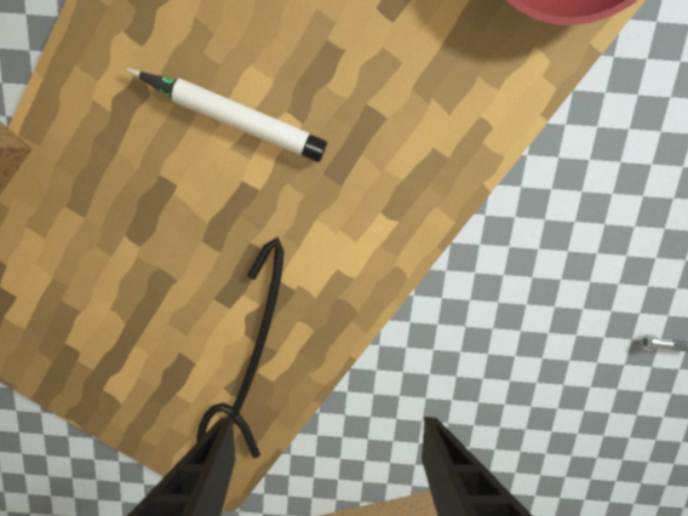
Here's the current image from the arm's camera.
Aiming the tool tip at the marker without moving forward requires 4.6 cm to the left and 10.6 cm up.
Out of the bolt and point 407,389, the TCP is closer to point 407,389.
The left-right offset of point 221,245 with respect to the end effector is 6.1 cm to the left.
